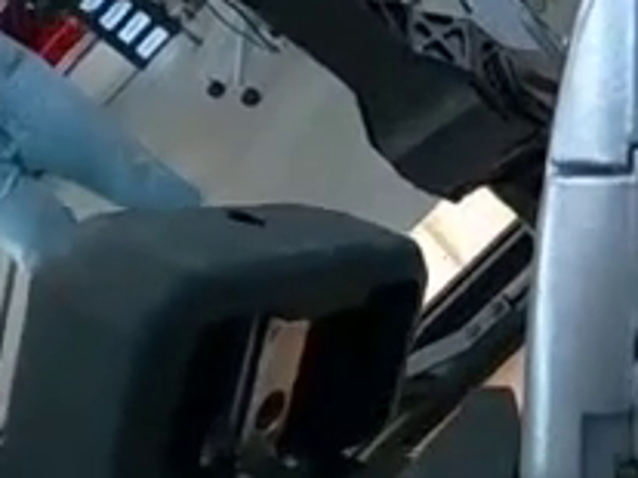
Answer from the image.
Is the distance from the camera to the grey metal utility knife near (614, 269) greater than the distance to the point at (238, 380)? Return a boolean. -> false
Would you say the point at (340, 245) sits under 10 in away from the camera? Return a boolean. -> true
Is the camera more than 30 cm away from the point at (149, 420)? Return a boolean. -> false
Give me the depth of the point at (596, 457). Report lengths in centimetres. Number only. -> 8
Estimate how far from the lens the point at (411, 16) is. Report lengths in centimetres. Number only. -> 48
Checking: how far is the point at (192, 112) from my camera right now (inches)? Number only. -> 148
